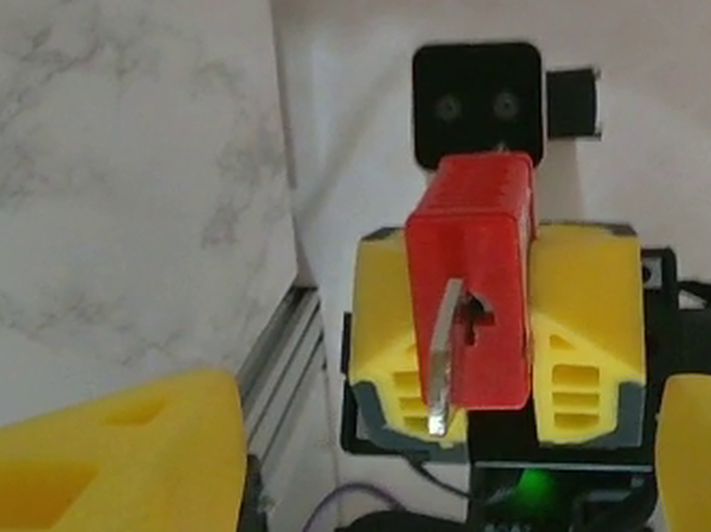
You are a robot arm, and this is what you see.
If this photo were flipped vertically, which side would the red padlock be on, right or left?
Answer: Right.
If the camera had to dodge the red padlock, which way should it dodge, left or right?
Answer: Left.
